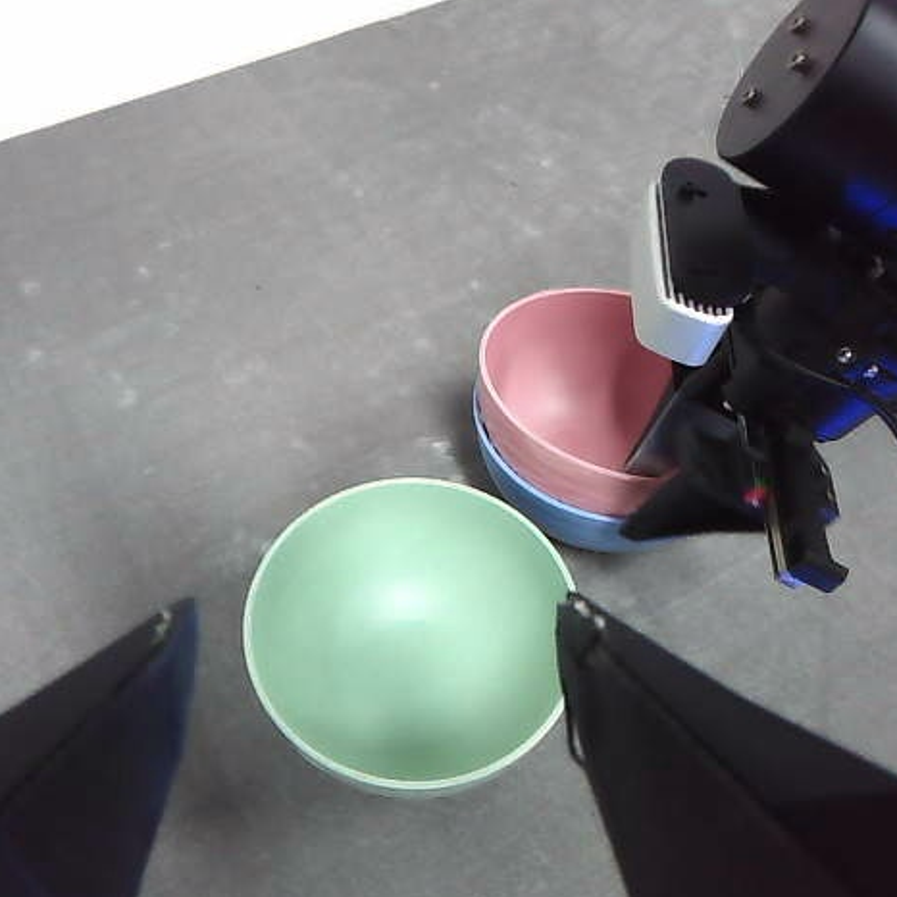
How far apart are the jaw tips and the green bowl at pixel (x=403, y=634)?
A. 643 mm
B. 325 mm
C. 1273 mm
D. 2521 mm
B.
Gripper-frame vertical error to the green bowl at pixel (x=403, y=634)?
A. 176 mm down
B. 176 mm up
A.
